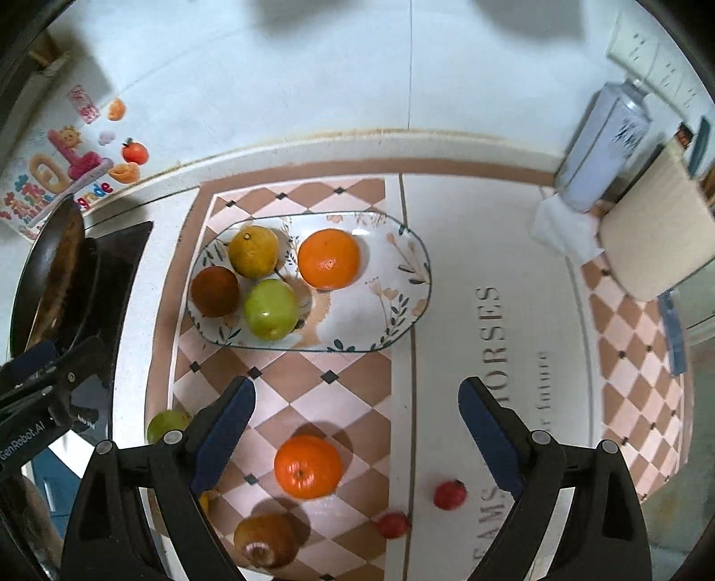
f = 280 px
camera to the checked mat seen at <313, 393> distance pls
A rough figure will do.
267 mm
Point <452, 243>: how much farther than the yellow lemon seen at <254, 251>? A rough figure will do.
48 mm
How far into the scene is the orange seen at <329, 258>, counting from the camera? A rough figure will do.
256 mm
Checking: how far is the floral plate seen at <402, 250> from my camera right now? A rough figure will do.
295 mm
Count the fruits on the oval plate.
Four fruits
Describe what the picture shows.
A gripper with two dark fingers is above a kitchen counter with a checked mat, where an oval floral plate holds several round fruits and more fruits lie nearby, with a stove on the left and a spray can and a utensil holder on the right.
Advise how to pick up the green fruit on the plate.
Close the gripper gently around its sides and lift straight up, without bumping the fruit next to it.
